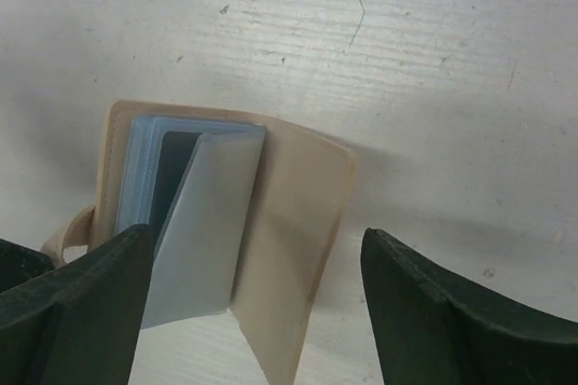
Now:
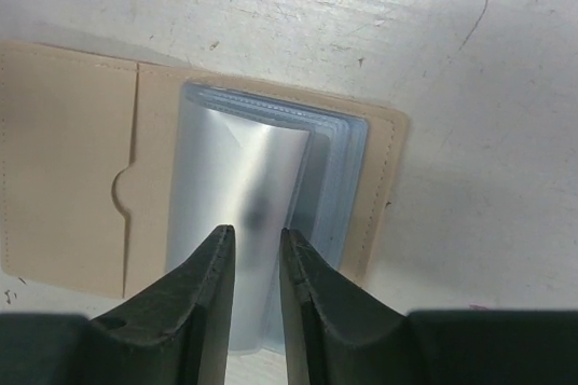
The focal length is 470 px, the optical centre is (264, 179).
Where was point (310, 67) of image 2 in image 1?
[247, 68]
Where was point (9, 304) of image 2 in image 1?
hidden
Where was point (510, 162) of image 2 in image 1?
[396, 124]
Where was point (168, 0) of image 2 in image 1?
[146, 29]
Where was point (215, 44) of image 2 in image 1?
[180, 58]
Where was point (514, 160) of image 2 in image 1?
[399, 122]
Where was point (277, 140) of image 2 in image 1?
moved
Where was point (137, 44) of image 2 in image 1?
[124, 63]
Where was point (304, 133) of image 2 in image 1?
moved
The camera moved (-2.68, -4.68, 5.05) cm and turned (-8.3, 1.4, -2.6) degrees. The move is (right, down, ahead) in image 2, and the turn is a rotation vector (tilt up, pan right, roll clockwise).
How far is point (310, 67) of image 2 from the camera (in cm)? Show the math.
Match in image 1: (247, 68)
Lens distortion: small
With the camera's turn undone = (247, 68) rotated by (8.3, -1.4, 2.6) degrees = (241, -8)
Shift in y = -8 - 67 = -75 px
Pixels from centre = -8 - 179 = -187 px
Depth = (focal length * move down - pixels from centre * move ahead) / shift = (470 * (-4.68) - (-187) * 5.05) / (-75) = (-2199.6 - (-944.35)) / (-75) = -1255.25 / (-75) = 16.7 cm
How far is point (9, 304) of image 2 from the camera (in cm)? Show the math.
Match in image 1: hidden, so can't triangulate
Depth by eye ≈ 24.8 cm
